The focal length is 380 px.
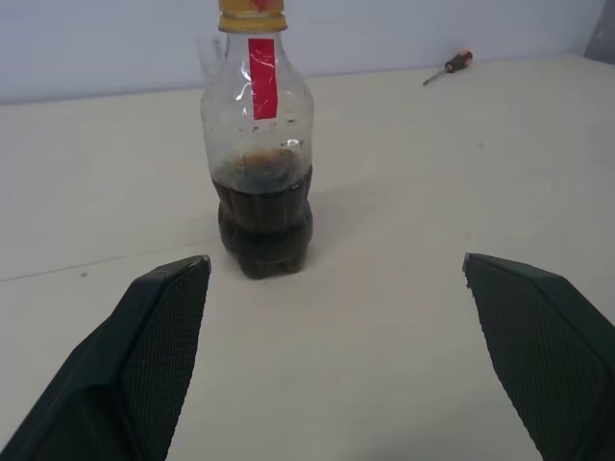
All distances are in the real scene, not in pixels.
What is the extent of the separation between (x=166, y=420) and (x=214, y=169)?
0.162 meters

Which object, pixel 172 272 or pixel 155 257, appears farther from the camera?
pixel 155 257

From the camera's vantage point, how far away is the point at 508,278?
8.2cm

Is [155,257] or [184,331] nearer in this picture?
[184,331]

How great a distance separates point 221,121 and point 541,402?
0.589ft

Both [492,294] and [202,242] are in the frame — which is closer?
[492,294]

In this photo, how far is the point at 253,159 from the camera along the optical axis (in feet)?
0.666

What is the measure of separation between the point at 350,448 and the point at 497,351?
104mm

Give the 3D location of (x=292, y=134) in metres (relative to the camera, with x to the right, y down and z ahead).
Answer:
(-0.008, -0.054, 0.204)

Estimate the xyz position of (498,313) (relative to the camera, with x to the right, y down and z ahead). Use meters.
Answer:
(0.044, 0.018, 0.086)

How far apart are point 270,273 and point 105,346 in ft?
0.627

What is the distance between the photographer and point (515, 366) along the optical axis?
0.259 feet

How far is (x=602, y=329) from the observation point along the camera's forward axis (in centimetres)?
6.3

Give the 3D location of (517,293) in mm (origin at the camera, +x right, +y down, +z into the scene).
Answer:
(44, 12, 79)

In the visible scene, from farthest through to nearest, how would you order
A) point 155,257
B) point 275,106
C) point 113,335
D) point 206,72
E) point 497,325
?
point 206,72
point 155,257
point 275,106
point 497,325
point 113,335

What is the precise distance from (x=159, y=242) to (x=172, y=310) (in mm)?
217

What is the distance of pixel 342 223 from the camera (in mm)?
294

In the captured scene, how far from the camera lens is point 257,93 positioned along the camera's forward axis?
7.51 inches

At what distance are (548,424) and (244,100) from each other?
0.177 m

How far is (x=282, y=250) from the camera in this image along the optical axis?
0.776ft

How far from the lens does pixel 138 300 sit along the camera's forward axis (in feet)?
0.232

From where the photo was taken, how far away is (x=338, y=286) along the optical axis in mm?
242

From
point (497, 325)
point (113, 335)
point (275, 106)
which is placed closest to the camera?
point (113, 335)
